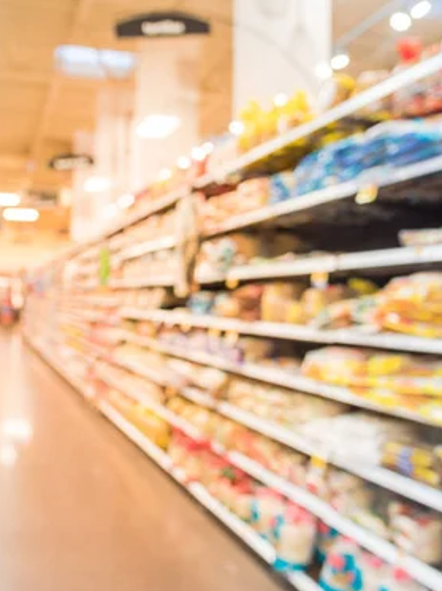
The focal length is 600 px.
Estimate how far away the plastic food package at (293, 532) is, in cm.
256.2
